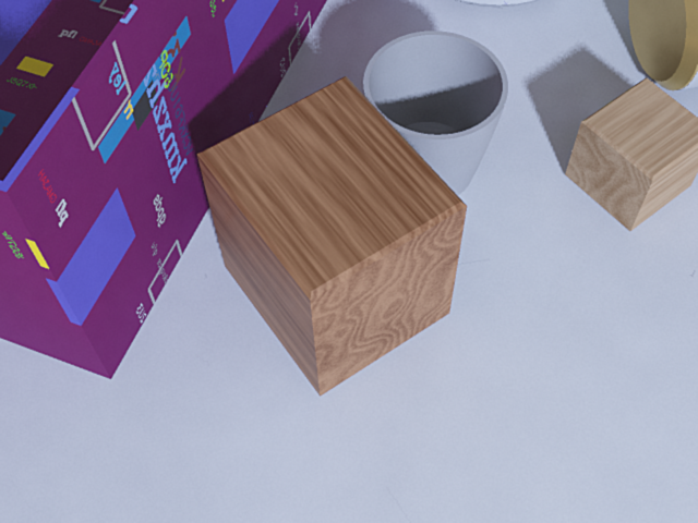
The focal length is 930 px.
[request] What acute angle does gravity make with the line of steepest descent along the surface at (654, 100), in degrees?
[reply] 90 degrees
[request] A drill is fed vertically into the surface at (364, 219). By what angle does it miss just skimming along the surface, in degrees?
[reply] 90 degrees
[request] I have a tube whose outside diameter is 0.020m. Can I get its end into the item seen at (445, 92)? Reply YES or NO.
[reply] YES
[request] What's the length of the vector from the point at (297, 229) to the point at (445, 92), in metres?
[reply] 0.107m
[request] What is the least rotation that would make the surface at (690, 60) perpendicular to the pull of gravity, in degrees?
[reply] 85 degrees
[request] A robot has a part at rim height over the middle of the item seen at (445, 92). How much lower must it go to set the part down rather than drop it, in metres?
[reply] 0.037m
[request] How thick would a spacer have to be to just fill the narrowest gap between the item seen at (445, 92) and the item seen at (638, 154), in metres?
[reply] 0.027m
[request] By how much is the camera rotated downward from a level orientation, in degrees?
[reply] 58 degrees
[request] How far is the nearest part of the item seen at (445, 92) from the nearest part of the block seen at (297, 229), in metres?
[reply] 0.008m
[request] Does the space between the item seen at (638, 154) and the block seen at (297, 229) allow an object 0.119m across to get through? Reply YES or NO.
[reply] NO
